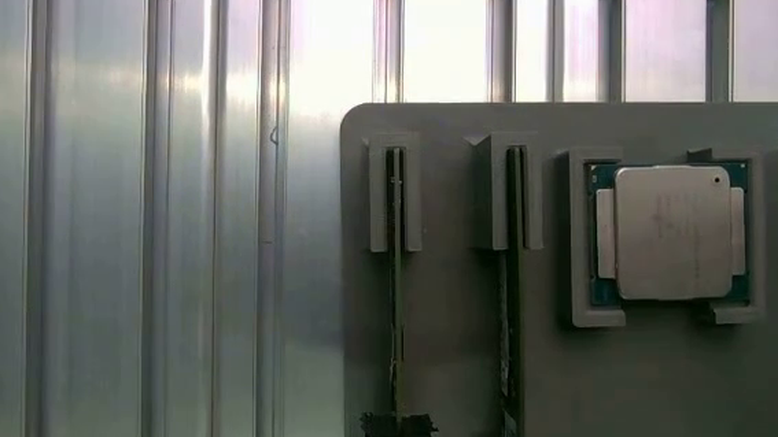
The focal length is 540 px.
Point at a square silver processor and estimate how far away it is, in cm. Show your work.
Position in the image: (670, 207)
Edges: (673, 166), (673, 299)
Apparent size = 299 - 166 = 133 px
Real size ≈ 4.2 cm
Depth = focal length × real size / apparent size = 540 × 4.2 / 133 = 17.1 cm
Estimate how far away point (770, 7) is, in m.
0.194
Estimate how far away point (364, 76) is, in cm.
18.8
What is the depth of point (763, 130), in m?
0.187
